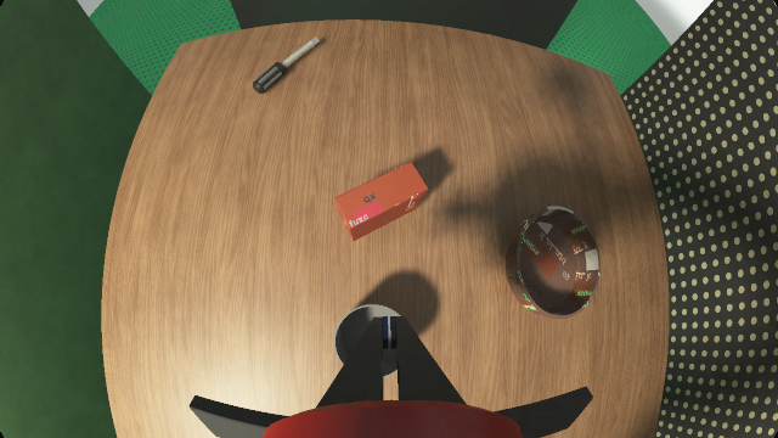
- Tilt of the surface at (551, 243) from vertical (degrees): 90 degrees
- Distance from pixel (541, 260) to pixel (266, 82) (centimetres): 34 centimetres
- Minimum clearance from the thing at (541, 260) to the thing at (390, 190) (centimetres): 9 centimetres
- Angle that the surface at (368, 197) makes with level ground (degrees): 0 degrees
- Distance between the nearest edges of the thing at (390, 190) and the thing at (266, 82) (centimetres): 17 centimetres
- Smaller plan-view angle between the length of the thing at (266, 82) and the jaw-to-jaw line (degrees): 54 degrees
